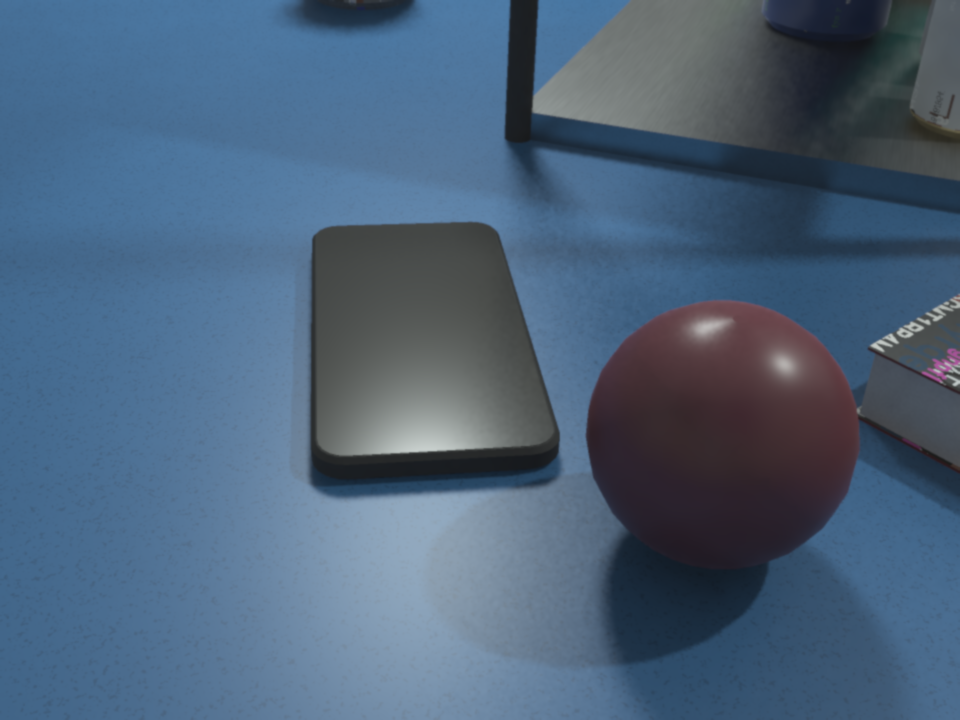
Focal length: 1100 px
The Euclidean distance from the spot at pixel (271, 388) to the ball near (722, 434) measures 15.8 cm.
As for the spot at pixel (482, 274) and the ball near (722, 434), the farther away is the spot at pixel (482, 274).
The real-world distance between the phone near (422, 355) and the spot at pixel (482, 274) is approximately 5.8 cm.
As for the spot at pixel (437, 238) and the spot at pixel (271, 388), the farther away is the spot at pixel (437, 238).
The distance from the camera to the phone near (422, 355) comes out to 35.1 cm.
